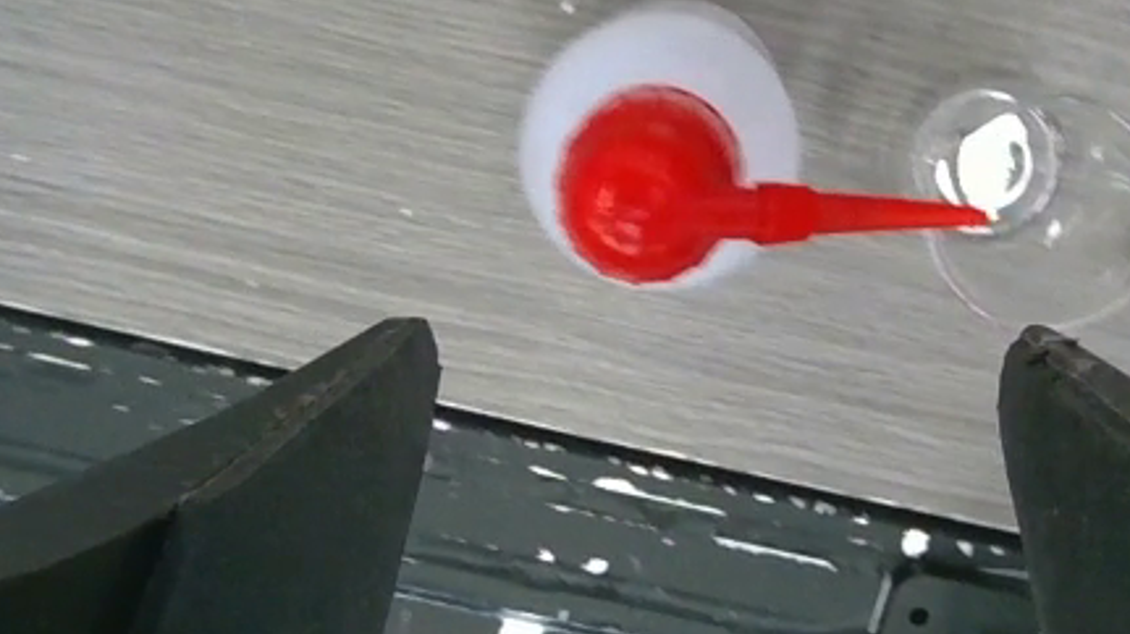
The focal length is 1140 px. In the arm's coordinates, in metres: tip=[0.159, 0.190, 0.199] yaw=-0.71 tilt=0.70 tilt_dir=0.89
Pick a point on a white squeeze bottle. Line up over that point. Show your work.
White squeeze bottle: at (664, 187)
Spot straight below the gripper: (717, 272)
Error right in the picture ≈ -0.009 m
Error up in the picture ≈ 0.016 m
Picture right, in the arm's axes = (cos(yaw), sin(yaw)) = (cos(-0.71), sin(-0.71)) = (0.758, -0.652)
Picture up, in the arm's axes = (-sin(yaw), cos(yaw)) = (0.652, 0.758)
Move = error right × picture right + error up × picture up = -0.009 × (0.758, -0.652) + 0.016 × (0.652, 0.758) = (0.004, 0.018) m
Target = tip + move = (0.159, 0.190) + (0.004, 0.018) = (0.163, 0.208) m
Distance to move = √(0.004² + 0.018²) = 0.018 m
Lined up before moving (within 0.02 m)? 0.018 < 0.02, so yes
